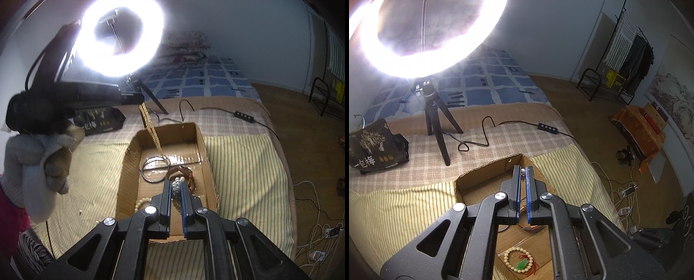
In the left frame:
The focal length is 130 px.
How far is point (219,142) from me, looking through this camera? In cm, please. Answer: ~34.4 centimeters
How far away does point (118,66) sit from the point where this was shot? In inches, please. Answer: ~12.5 inches
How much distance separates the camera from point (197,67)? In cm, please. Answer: ~91.0 centimeters
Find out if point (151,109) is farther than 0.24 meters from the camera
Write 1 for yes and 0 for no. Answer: 1
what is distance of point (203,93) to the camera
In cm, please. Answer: ~57.9 centimeters
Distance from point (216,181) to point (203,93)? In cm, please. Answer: ~45.5 centimeters
